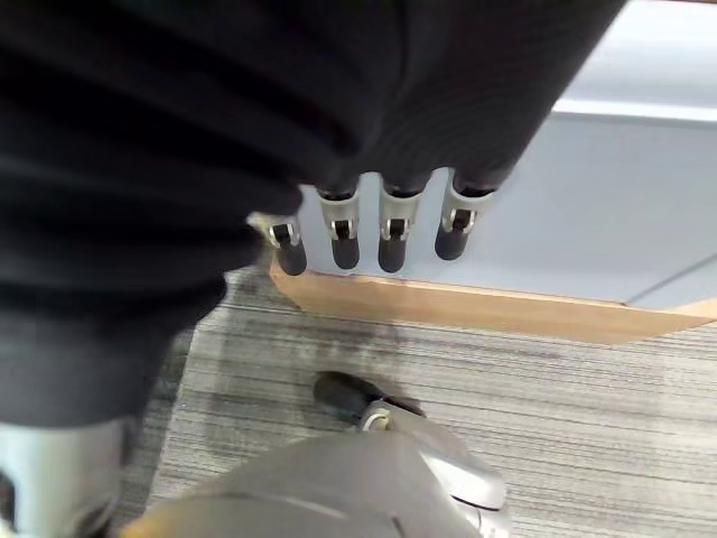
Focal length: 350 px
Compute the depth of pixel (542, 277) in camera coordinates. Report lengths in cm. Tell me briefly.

That's 32.6 centimetres.

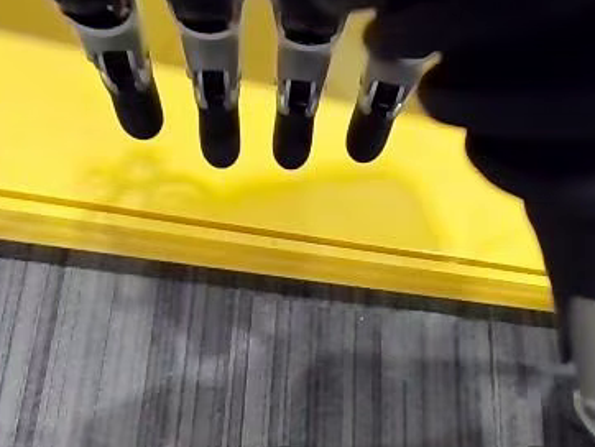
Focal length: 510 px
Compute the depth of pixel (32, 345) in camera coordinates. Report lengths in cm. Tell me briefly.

That's 49.4 centimetres.

